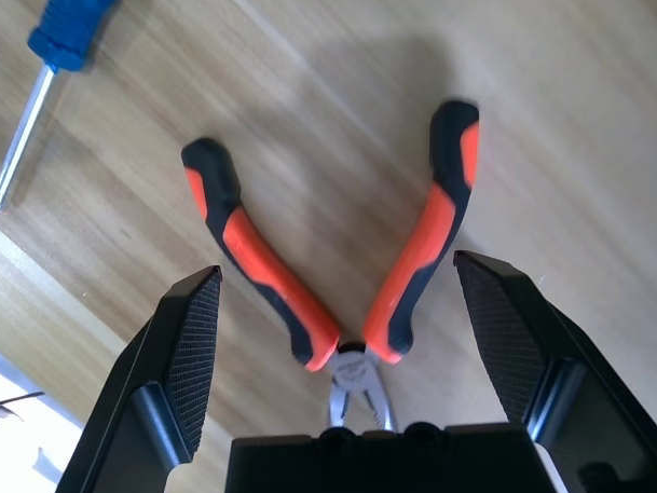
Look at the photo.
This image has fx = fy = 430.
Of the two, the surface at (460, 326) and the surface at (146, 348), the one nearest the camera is the surface at (146, 348).
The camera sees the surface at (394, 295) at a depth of 14 centimetres.
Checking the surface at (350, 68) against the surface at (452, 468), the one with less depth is the surface at (452, 468).
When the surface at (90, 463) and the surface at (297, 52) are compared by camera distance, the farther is the surface at (297, 52).
